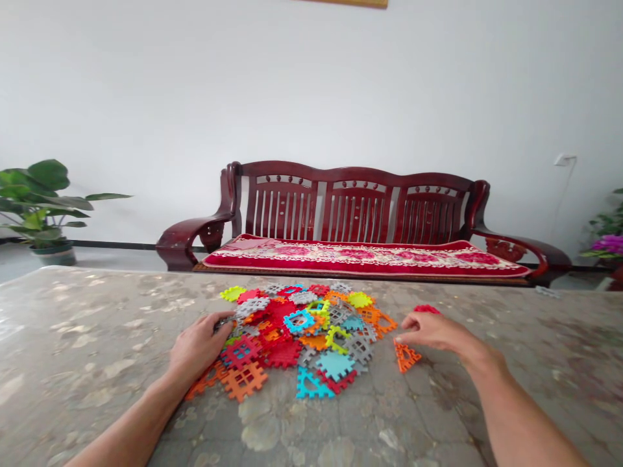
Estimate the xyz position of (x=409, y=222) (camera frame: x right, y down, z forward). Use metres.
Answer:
(0.682, -0.102, 1.368)

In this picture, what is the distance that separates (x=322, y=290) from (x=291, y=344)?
0.599 ft

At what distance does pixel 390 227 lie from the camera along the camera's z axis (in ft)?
4.502

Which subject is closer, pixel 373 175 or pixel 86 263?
pixel 373 175

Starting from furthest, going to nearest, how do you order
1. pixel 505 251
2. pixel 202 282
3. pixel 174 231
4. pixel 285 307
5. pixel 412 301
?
pixel 505 251
pixel 174 231
pixel 202 282
pixel 412 301
pixel 285 307

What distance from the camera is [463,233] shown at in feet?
4.480

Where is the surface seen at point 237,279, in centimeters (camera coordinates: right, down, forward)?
(-20.9, 17.6, 60.8)

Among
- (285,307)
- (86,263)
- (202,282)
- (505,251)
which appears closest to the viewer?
(285,307)

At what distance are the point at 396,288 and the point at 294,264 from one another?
1.516 feet

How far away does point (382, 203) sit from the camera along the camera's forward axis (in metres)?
1.357

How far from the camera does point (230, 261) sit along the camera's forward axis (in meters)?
0.959

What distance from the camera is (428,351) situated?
0.381m

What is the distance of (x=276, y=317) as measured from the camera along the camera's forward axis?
0.430m

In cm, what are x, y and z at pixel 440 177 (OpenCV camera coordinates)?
(86.8, -50.2, 130.8)

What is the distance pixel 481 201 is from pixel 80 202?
7.902ft

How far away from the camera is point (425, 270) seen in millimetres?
948

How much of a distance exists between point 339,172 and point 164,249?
1.064 m

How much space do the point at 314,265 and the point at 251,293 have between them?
42.9 centimetres

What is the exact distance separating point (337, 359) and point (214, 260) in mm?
777

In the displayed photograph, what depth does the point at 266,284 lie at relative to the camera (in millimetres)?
586

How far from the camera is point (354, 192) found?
1.332m

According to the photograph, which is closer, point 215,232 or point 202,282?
point 202,282

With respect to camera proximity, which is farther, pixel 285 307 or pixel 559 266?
pixel 559 266
